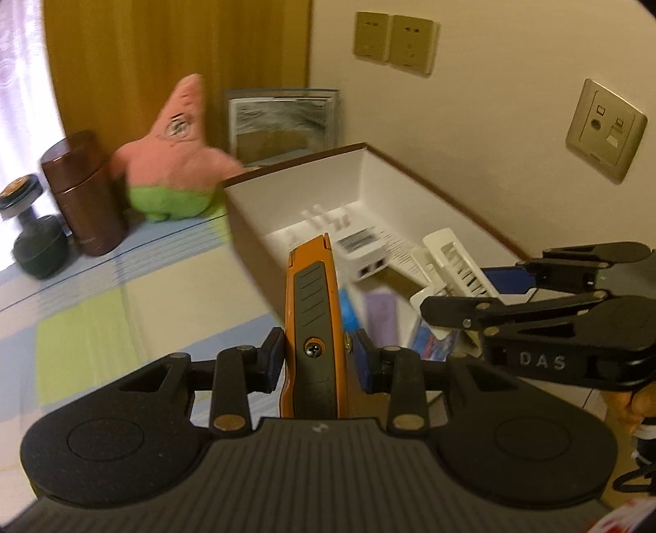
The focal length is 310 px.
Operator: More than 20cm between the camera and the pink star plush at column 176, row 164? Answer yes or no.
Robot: yes
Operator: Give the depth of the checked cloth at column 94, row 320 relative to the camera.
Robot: 34.1cm
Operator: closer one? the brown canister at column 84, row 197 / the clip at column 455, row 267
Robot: the clip
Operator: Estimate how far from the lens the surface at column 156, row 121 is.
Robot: 45.2cm
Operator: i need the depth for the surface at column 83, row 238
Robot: 39.5cm
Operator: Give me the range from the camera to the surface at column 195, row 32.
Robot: 38.9cm
